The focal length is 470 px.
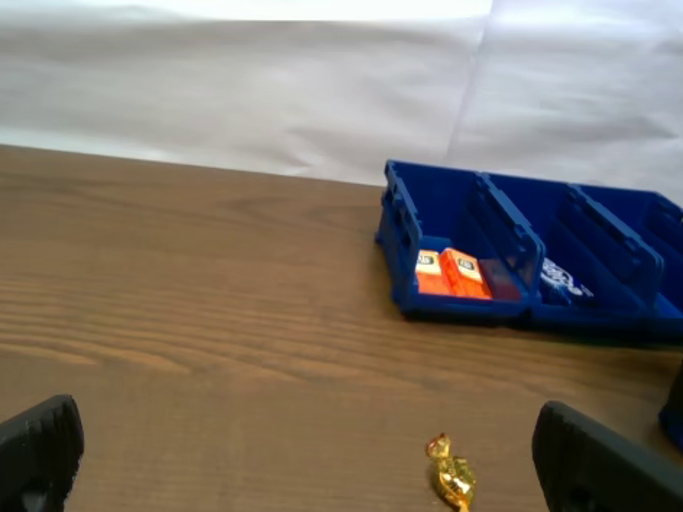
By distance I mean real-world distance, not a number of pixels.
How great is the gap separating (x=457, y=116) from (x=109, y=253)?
427mm

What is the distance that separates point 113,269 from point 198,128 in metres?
0.25

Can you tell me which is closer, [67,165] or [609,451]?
[609,451]

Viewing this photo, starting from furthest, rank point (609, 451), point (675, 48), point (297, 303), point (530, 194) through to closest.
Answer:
point (675, 48)
point (530, 194)
point (297, 303)
point (609, 451)

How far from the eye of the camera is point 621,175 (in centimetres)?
64.0

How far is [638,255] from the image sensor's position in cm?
40.7

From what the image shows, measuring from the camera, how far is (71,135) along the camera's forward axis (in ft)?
1.82

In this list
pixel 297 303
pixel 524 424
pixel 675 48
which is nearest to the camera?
pixel 524 424

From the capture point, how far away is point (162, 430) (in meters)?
0.27

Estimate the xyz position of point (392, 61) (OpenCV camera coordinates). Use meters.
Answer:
(0.058, -0.224, 0.544)

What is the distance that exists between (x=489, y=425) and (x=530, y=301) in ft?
0.37

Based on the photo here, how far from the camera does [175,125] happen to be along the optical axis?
22.06 inches

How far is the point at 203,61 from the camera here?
0.53 meters

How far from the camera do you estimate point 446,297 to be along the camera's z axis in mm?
382

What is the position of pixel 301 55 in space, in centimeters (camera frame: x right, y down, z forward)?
(-4.6, -23.0, 53.3)

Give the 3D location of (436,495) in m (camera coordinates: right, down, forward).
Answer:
(0.053, 0.135, 0.269)

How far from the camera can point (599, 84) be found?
578mm

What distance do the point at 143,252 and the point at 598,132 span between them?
1.819ft

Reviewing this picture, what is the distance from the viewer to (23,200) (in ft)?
1.46

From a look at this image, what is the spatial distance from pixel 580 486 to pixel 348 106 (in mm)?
531

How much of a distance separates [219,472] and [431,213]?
0.35 m

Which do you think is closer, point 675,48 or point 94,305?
point 94,305

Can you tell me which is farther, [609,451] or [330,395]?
[330,395]
